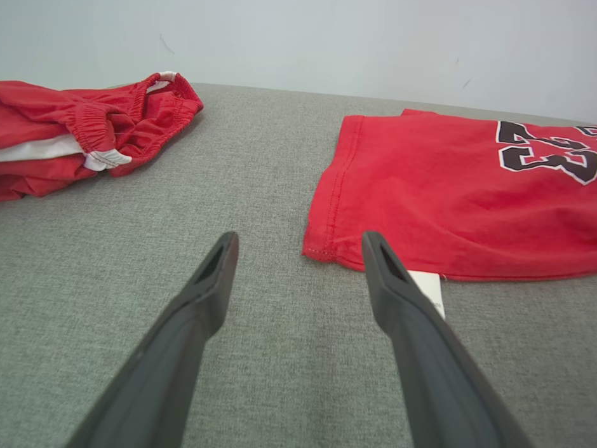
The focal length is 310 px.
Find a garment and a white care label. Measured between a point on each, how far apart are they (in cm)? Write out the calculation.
Garment: at (30, 137), depth ~ 19.0 cm
White care label: at (430, 278), depth ~ 17.3 cm
Difference in the image plane ~ 25.5 cm
Depth difference = 19.0 - 17.3 = 1.7 cm
Straight-line distance = sqrt(difference in the image plane**2 + depth difference**2) = sqrt(25.5**2 + 1.7**2) = 25.6 cm
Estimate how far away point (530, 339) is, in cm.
16.1
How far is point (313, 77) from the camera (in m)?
0.583
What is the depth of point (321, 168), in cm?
25.0
